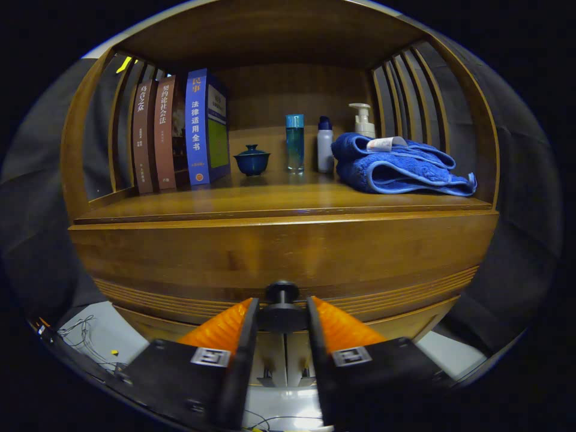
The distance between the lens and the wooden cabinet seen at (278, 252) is 133 millimetres.
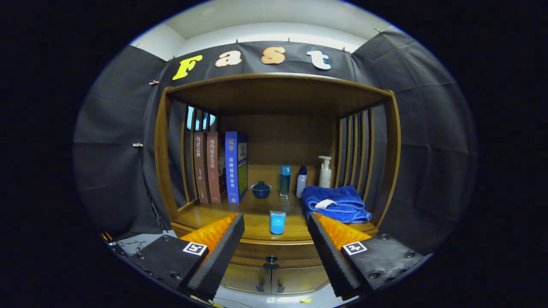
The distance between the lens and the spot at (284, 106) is 429 millimetres.
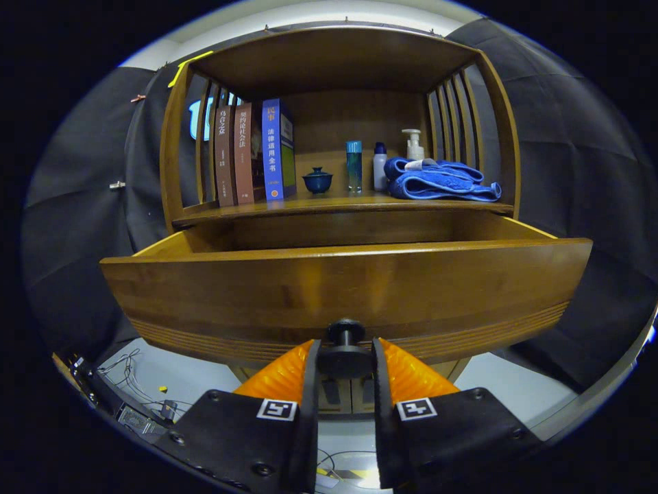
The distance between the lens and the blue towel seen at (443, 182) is 289 millimetres.
